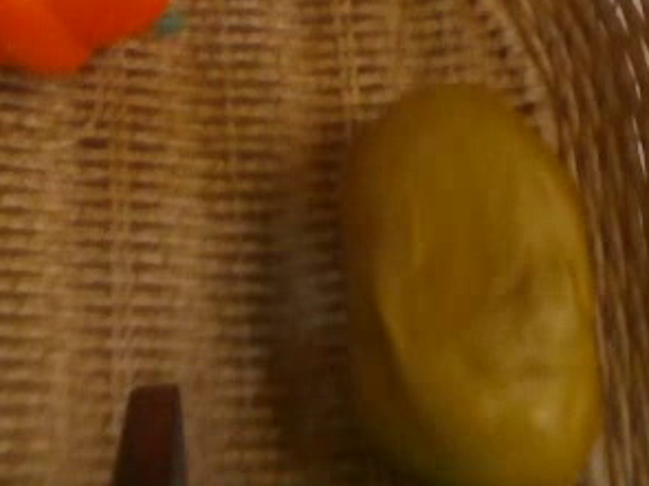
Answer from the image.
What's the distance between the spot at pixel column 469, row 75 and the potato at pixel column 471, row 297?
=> That's roughly 3.7 inches.
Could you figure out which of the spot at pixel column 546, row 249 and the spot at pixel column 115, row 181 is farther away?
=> Probably the spot at pixel column 115, row 181.
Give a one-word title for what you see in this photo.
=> Produce
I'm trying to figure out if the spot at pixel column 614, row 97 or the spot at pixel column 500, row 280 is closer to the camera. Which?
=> Going with the spot at pixel column 500, row 280.
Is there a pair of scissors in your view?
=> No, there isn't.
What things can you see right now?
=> A yellow-brown oval object, an orange object, a dark brown tip, a woven surface
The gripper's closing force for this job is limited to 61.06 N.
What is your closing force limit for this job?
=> My closing force limit is 61.06 N.
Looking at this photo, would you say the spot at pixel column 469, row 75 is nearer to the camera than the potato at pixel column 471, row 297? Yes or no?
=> no
